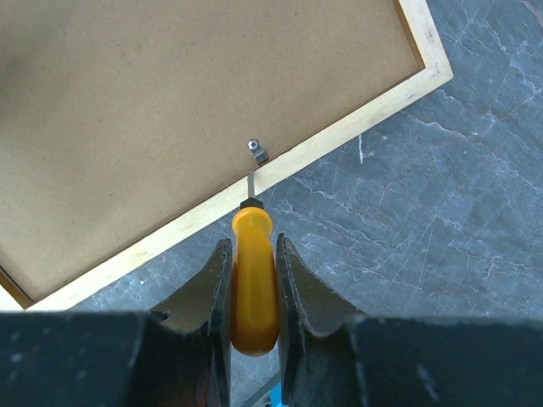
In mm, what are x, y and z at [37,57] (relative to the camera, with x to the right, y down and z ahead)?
(-142, -89, 217)

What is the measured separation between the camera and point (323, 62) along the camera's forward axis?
23.8cm

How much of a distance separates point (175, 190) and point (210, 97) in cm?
6.6

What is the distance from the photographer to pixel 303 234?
0.893ft

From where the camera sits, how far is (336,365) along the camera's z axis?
32 millimetres

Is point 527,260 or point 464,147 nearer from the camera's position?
point 464,147

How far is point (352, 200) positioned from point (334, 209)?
0.048ft

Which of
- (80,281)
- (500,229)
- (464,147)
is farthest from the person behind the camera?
(500,229)

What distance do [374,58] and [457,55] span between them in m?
0.062

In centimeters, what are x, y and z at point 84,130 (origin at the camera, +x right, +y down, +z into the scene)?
(-12.0, -4.7, 23.2)

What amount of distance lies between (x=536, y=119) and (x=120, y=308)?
0.337 meters

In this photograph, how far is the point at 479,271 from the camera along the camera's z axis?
30.3cm

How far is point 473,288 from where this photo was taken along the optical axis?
30.7cm

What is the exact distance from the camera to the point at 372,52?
0.785 ft

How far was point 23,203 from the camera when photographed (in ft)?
0.782

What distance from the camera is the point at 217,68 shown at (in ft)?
0.764

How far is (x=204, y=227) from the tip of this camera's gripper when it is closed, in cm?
11.9

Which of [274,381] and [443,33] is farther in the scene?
[443,33]

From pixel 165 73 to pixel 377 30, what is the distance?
0.139m

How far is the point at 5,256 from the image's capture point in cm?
24.3

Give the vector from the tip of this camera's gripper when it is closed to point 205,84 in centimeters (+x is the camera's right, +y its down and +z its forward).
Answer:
(-3.7, -9.4, 8.5)

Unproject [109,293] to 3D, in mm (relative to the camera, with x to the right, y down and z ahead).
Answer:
(-118, 66, 264)

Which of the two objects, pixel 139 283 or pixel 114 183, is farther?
pixel 139 283

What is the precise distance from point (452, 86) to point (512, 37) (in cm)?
5.1

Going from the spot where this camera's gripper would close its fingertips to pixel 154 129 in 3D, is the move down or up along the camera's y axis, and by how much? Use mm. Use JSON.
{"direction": "up", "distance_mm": 66}

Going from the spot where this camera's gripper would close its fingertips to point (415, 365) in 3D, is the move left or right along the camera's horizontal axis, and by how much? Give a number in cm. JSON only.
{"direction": "right", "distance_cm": 1.8}

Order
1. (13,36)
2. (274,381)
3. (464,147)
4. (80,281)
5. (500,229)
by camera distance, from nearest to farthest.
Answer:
(274,381) → (13,36) → (80,281) → (464,147) → (500,229)
